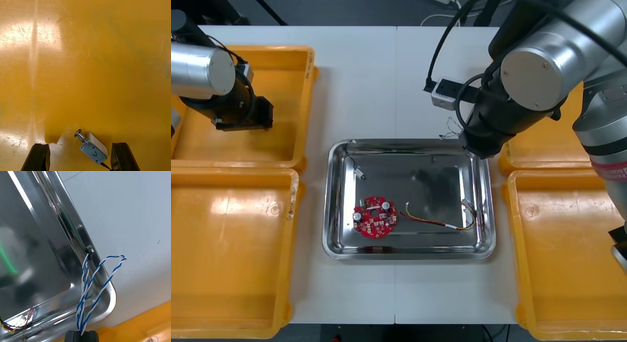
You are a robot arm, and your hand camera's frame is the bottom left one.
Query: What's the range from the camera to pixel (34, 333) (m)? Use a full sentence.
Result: In this image, the depth of pixel (34, 333) is roughly 0.223 m.
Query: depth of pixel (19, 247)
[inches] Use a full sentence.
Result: Looking through the camera, pixel (19, 247) is about 8.3 in away.
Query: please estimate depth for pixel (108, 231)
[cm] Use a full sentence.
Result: In this image, the depth of pixel (108, 231) is roughly 21.5 cm.
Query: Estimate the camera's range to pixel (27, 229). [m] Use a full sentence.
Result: Relative to the camera, pixel (27, 229) sits at a depth of 0.208 m.
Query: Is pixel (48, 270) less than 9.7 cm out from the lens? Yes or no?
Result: No
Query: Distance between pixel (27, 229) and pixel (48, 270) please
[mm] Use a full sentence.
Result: Taking depth into account, pixel (27, 229) and pixel (48, 270) are 67 mm apart.
